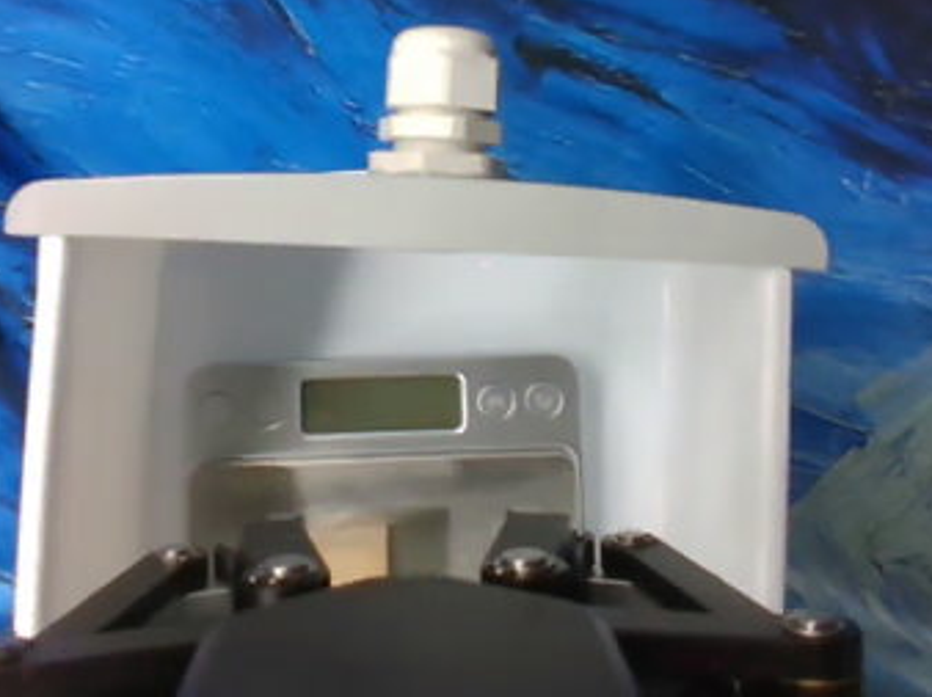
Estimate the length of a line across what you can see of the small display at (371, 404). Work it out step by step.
Real size ≈ 4.2 cm
Edges: (301, 404), (461, 404)
Size in pixels = 461 − 301 = 160 px
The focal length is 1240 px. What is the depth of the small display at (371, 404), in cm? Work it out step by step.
Distance = focal length × real size ÷ size in pixels = 1240 × 4.2 ÷ 160 = 32.5 cm
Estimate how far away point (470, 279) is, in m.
0.332
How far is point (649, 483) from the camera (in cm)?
32.9
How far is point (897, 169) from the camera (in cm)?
44.4
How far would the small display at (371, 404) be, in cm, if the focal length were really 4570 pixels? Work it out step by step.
Distance = focal length × real size ÷ size in pixels = 4570 × 4.2 ÷ 160 = 120.0 cm
